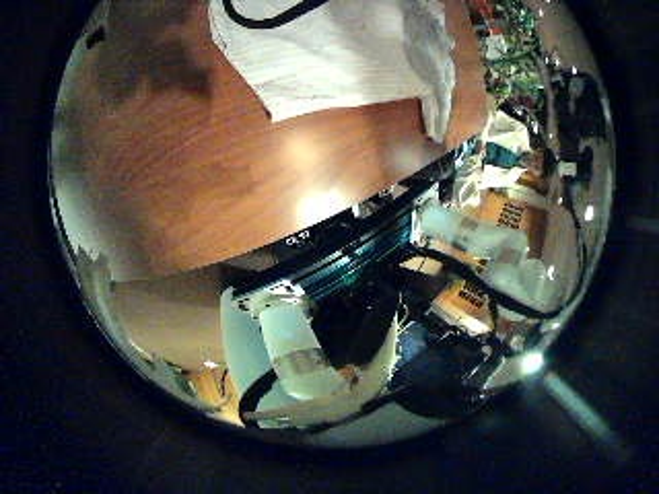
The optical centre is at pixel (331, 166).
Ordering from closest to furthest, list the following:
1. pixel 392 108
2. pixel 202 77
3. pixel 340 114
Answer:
1. pixel 202 77
2. pixel 340 114
3. pixel 392 108

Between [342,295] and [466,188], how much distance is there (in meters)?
0.81

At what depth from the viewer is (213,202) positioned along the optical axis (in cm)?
13.0

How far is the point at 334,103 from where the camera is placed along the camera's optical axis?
0.16 m

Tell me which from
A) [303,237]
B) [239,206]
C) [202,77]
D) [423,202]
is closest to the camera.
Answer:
[202,77]

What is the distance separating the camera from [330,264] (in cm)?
29.0

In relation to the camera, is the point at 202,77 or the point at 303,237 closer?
the point at 202,77

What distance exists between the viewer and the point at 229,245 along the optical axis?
0.473 feet

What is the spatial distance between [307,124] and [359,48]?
10.9 cm

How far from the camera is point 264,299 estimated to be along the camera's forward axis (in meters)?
0.22

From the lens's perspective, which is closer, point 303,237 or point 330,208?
point 330,208

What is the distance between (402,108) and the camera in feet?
0.72

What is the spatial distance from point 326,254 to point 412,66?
1.206 feet

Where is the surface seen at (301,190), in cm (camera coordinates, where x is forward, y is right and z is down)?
(17.2, -3.4, 2.7)

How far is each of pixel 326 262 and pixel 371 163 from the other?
21.9 centimetres

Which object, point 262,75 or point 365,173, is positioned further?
point 365,173

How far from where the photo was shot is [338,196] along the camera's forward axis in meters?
0.20

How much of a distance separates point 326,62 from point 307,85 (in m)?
0.03

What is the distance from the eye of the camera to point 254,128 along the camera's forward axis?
0.14 m

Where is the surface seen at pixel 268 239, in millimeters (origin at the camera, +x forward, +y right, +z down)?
(165, -74, 86)

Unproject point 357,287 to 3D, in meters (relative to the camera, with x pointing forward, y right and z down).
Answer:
(0.350, 0.068, 0.325)

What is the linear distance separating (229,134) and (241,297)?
0.29m

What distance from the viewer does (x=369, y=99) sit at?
17.8 cm
